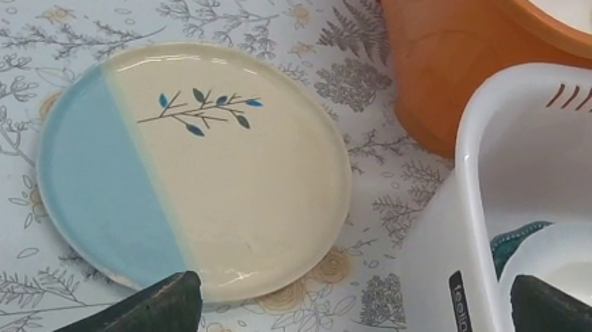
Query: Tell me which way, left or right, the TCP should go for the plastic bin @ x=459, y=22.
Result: Right.
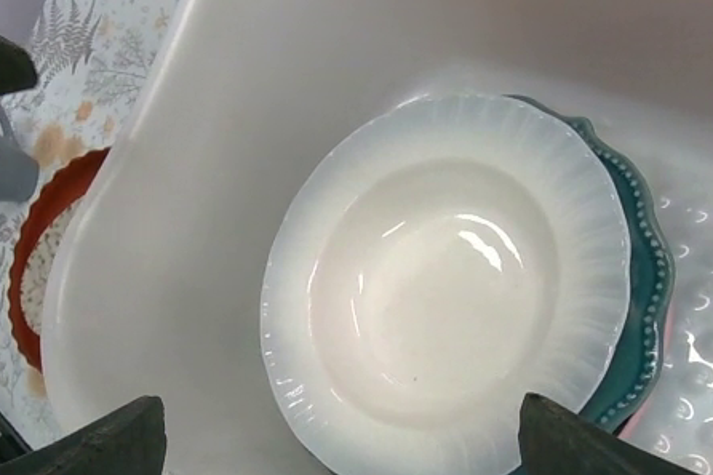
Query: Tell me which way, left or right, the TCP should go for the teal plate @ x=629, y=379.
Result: Right.
